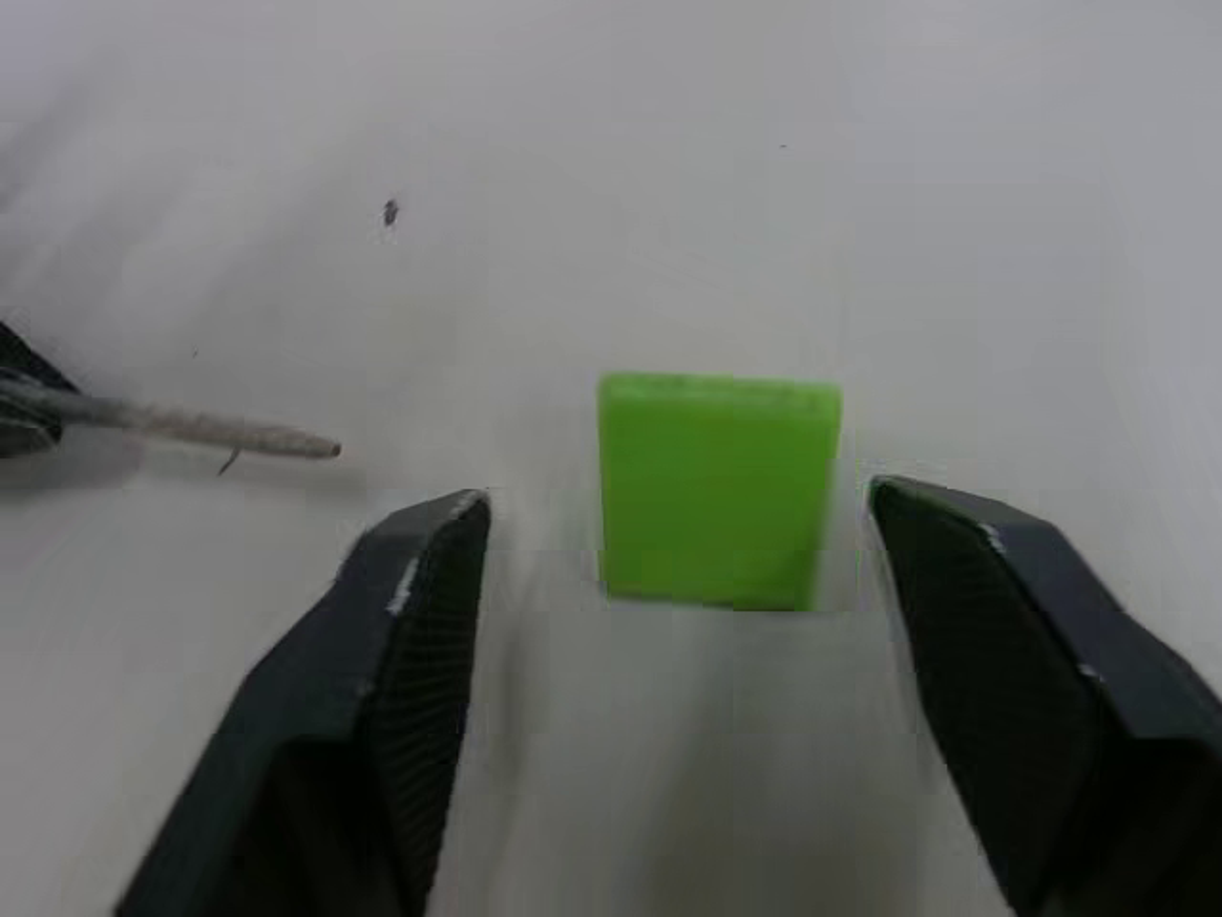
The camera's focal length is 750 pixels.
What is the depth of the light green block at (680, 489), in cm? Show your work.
Actual span ≈ 2.9 cm
Endpoints: (601, 484), (828, 499)
Span in the image = sqrt((828 - 601)^2 + (499 - 484)^2) = 227 px
Distance from the camera = focal length * actual span / span in the image = 750 * 2.9 / 227 = 9.6 cm
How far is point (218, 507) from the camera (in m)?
0.118
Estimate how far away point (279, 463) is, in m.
0.121
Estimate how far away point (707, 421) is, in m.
0.092
